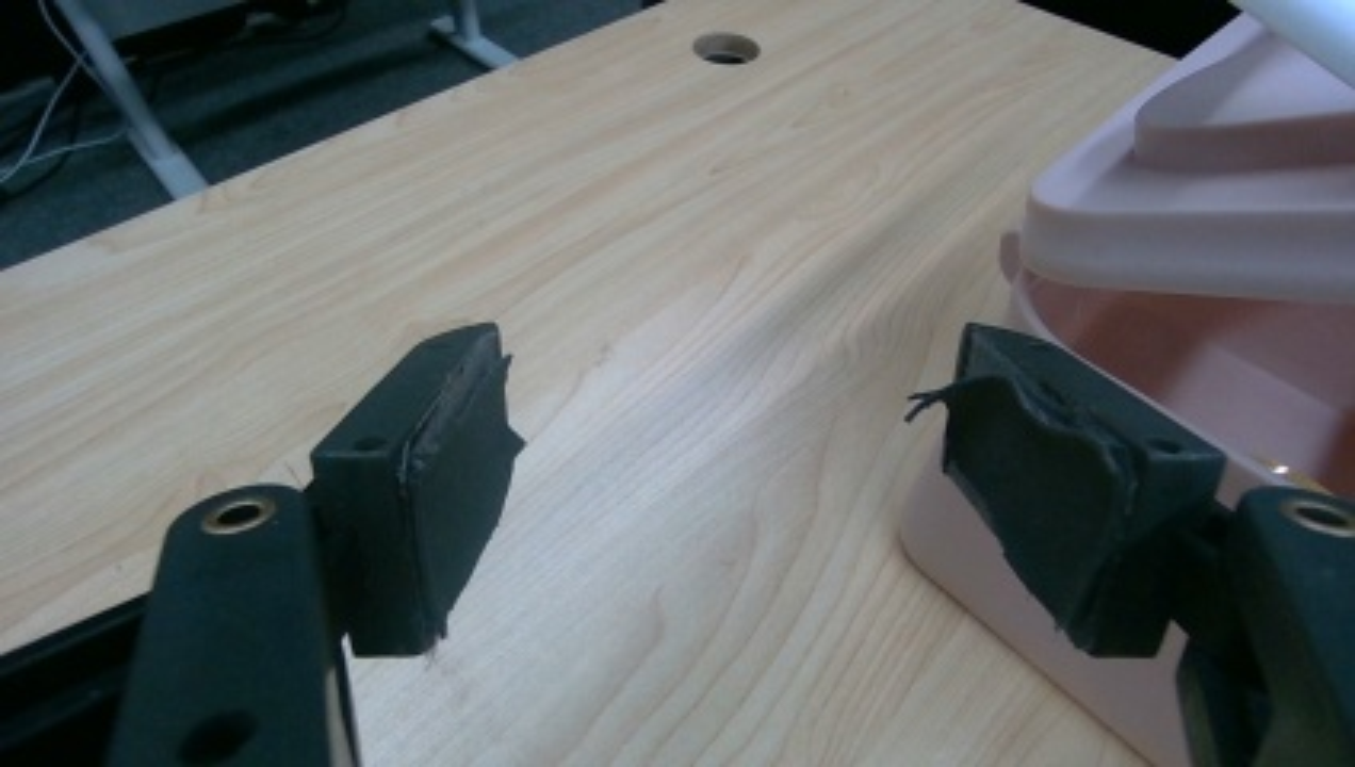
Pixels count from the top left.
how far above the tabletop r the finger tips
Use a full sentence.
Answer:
To bring its tips level with the tabletop, the hand must descend 15.5 cm.
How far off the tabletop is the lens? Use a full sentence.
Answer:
The camera is 24.4 cm above the tabletop.
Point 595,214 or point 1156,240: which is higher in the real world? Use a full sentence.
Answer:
The one that's higher is point 1156,240.
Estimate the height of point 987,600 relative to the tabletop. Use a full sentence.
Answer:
Point 987,600 is 1.6 cm above the tabletop.
